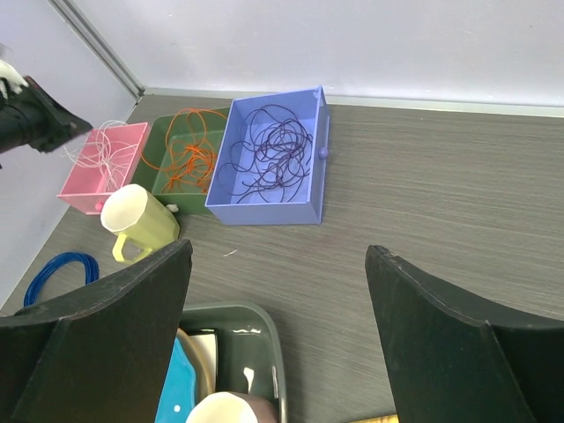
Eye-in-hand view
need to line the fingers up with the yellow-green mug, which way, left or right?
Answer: left
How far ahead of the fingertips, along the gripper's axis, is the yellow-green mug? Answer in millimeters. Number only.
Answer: 253
